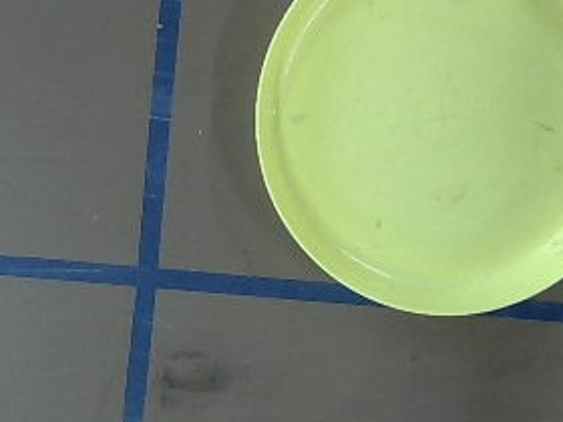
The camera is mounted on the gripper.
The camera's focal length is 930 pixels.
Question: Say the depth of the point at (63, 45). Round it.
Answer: That's 43cm.

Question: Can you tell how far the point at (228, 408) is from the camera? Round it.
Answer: Its depth is about 46cm.

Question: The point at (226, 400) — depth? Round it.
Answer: The camera is 46cm from the point at (226, 400).

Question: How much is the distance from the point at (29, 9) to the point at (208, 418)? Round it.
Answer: My estimate is 22cm.

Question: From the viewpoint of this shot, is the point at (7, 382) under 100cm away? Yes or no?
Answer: Yes

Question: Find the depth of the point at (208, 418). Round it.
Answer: About 46cm from the camera.

